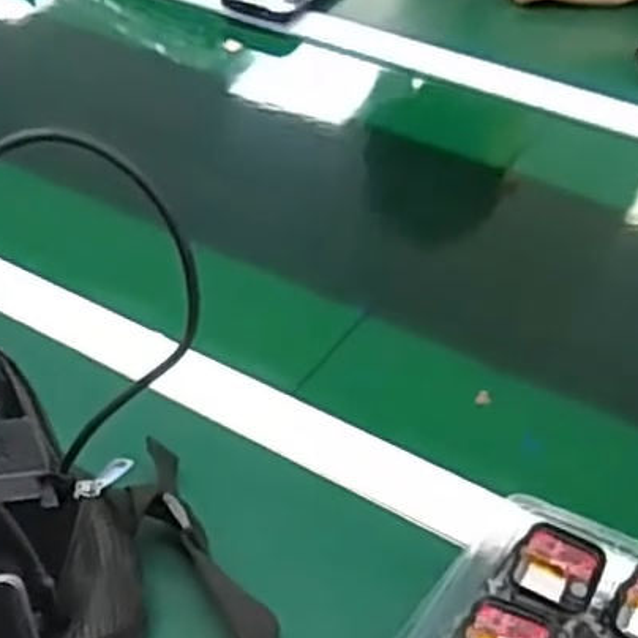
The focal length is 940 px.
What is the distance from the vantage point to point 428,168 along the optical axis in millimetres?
1367

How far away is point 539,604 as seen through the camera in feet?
1.381

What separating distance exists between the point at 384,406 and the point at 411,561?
0.127 meters

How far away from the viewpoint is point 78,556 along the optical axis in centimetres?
44.0

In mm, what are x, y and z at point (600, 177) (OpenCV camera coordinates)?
(353, -168, 1310)

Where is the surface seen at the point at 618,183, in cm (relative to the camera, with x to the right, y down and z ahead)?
(37.2, -15.9, 130.2)

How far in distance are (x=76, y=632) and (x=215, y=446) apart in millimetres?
143

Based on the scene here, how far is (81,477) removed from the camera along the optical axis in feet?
1.534

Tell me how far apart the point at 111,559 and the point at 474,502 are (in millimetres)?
188

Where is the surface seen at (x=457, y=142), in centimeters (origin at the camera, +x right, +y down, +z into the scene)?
(17.5, -22.1, 133.6)

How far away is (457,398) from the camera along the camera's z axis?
23.21 inches

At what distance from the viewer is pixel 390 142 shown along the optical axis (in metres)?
1.348

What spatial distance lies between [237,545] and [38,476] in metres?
0.132

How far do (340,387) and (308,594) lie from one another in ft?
0.469

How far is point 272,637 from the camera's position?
43.2cm

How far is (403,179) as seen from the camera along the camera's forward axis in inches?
54.22

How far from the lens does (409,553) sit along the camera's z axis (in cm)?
48.8
